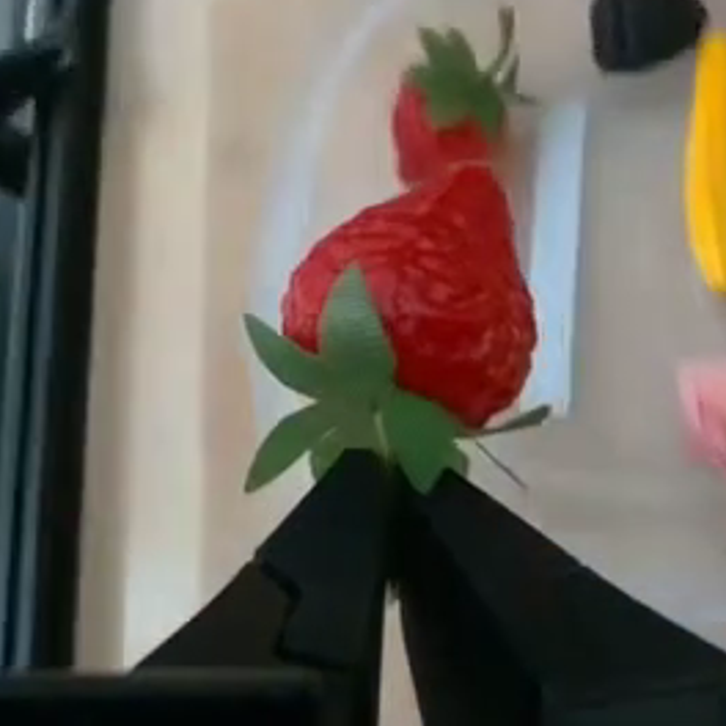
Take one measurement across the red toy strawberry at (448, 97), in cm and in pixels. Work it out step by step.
Physical size ~ 3.3 cm
Edge pixels: (393, 107), (516, 86)
Apparent size = sqrt((516 - 393)**2 + (107 - 86)**2) = 125 px
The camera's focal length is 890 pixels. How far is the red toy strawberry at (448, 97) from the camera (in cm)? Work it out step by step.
Distance = focal length * physical size / apparent size = 890 * 3.3 / 125 = 23.5 cm
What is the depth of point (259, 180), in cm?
29.5
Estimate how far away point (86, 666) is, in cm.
29.0
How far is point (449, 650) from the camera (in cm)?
7.8
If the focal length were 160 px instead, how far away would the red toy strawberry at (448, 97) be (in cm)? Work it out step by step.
Distance = focal length * physical size / apparent size = 160 * 3.3 / 125 = 4.2 cm
